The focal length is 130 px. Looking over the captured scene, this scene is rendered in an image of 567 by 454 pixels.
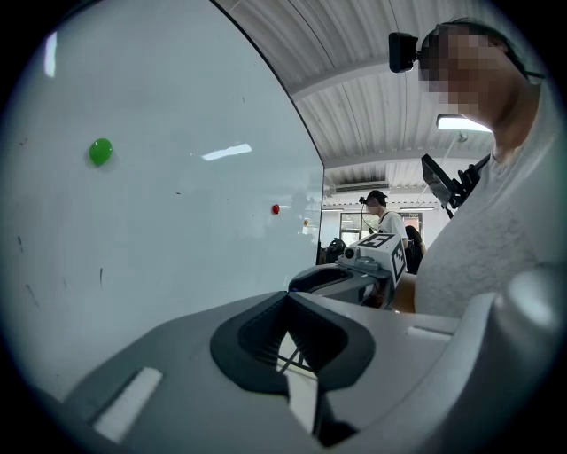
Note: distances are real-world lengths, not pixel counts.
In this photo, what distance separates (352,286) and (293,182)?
0.463 meters

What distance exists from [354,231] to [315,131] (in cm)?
484.4

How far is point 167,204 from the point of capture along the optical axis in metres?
0.157

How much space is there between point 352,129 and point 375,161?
969mm

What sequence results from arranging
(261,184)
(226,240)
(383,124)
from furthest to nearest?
(383,124) > (261,184) > (226,240)

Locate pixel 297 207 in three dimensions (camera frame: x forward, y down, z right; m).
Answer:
(0.574, -0.083, 0.055)

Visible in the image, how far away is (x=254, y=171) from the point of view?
32.4 centimetres

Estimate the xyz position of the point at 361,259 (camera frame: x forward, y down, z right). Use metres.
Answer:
(0.189, 0.052, 0.120)

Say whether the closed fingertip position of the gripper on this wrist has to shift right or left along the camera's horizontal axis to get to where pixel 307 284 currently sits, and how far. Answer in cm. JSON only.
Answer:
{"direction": "right", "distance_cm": 2.6}

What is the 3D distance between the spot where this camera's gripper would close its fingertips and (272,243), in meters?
0.309

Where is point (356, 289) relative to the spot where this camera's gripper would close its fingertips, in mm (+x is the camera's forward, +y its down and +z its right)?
(38, 27, 83)

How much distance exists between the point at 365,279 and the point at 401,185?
536.5 cm

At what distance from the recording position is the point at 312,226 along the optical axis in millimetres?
785

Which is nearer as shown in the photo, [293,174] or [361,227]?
[293,174]

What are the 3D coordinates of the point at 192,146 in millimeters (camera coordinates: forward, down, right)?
(178, -133, -153)

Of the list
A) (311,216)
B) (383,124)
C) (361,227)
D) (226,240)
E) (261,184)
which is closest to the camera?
(226,240)

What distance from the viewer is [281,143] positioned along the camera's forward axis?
429 mm

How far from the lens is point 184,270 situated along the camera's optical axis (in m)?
0.183

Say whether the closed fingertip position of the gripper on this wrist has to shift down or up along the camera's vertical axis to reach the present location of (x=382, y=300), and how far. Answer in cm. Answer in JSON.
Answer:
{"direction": "down", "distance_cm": 5.3}

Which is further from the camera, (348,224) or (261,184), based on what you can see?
(348,224)

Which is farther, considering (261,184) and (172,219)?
(261,184)

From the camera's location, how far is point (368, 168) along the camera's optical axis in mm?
3066

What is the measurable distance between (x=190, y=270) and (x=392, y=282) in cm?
31.6

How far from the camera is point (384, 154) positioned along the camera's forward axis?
7.507 feet

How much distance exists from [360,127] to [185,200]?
9.115 feet

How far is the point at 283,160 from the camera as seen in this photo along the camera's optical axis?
17.90 inches

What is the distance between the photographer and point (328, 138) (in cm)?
230.8
